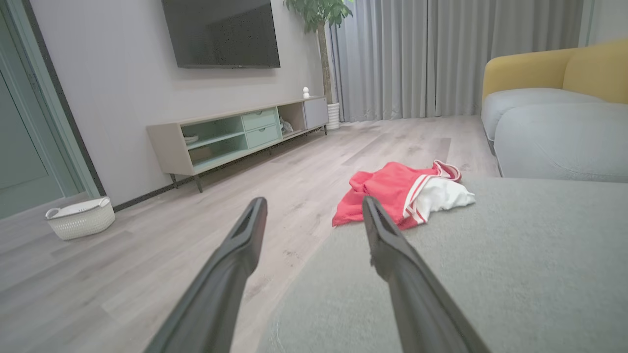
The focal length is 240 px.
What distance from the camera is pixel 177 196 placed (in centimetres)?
172.1

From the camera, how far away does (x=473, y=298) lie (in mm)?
221

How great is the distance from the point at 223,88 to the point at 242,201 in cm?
124.5

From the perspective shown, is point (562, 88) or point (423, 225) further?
point (562, 88)

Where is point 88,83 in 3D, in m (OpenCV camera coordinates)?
(-1.355, -0.623, 1.370)

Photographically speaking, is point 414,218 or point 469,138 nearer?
point 414,218

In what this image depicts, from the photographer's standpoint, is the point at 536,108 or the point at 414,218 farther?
the point at 536,108

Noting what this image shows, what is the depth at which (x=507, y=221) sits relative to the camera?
0.31 m

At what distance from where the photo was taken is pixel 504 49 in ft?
8.96

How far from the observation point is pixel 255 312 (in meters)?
0.69

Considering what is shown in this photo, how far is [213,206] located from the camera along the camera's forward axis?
4.826ft

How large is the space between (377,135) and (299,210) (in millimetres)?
1844

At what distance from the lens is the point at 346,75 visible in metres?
3.77

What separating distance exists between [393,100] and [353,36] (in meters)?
1.12

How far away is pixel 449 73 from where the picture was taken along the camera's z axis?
3101mm

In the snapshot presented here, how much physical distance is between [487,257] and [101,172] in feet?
6.53

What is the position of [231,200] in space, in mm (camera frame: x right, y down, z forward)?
(-519, 84, 1507)

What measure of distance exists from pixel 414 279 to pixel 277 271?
83.6cm

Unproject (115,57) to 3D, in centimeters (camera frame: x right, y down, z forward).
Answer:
(-126.3, -83.0, 146.3)

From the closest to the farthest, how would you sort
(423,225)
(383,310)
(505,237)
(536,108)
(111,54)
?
(383,310), (505,237), (423,225), (536,108), (111,54)

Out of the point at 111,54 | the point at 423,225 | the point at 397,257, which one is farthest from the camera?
the point at 111,54

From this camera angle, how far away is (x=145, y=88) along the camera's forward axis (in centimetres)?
163.2

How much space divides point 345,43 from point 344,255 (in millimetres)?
4014
